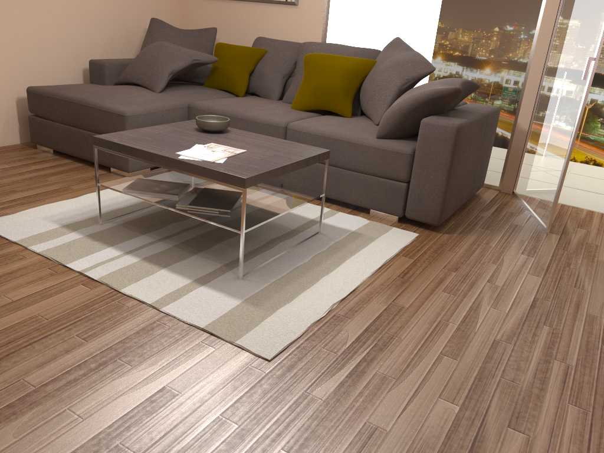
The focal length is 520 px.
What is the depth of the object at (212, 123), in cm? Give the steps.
Edges: (195, 122), (229, 122)
Actual size ≈ 22.3 cm
Apparent size = 229 - 195 = 34 px
Depth = focal length * actual size / apparent size = 520 * 22.3 / 34 = 341.1 cm
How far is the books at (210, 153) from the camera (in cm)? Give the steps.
Edges: (176, 153), (245, 150)
Actual size ≈ 38.6 cm
Apparent size = sqrt((245 - 176)^2 + (153 - 150)^2) = 69 px
Depth = focal length * actual size / apparent size = 520 * 38.6 / 69 = 290.9 cm
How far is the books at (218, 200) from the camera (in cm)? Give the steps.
Edges: (188, 206), (241, 193)
Actual size ≈ 31.6 cm
Apparent size = sqrt((241 - 188)^2 + (206 - 193)^2) = 55 px
Depth = focal length * actual size / apparent size = 520 * 31.6 / 55 = 298.8 cm
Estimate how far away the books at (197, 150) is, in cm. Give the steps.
Edges: (176, 153), (226, 158)
Actual size ≈ 27.9 cm
Apparent size = sqrt((226 - 176)^2 + (158 - 153)^2) = 50 px
Depth = focal length * actual size / apparent size = 520 * 27.9 / 50 = 290.2 cm
